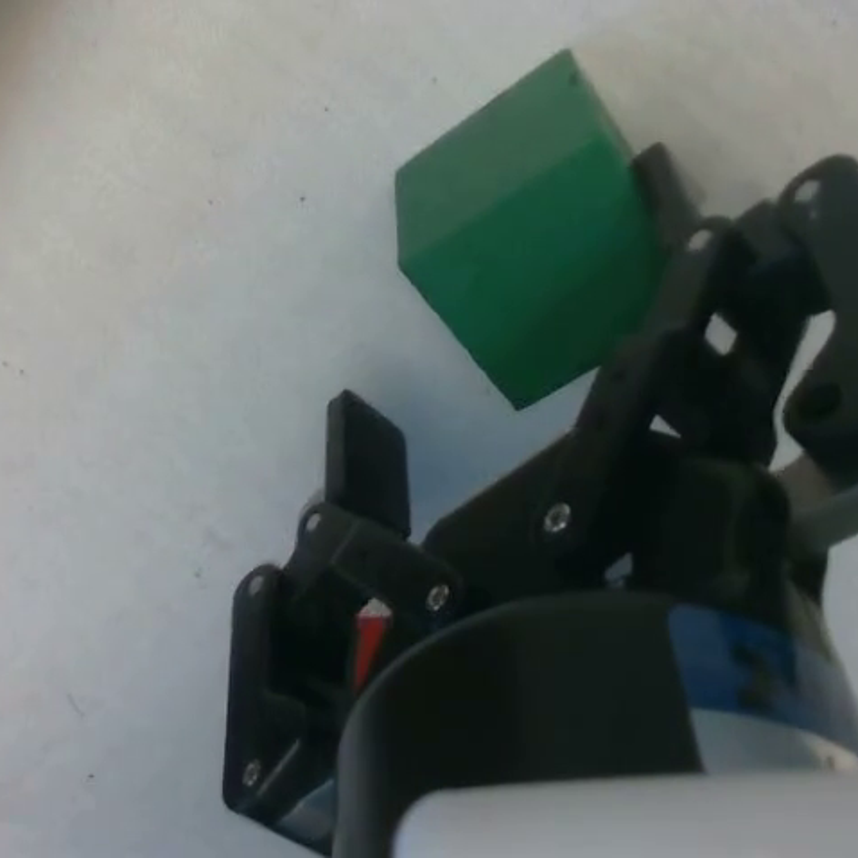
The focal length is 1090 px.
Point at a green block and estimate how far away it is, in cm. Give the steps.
Pixel: (526, 230)
Edge pixels: (437, 309), (631, 170)
Size in pixels = √((631 - 437)² + (309 - 170)²) = 239 px
Real size ≈ 4.8 cm
Depth = focal length · real size / size in pixels = 1090 · 4.8 / 239 = 21.9 cm
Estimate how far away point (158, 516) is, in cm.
34.1
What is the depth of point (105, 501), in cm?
33.7
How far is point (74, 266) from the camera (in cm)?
28.8
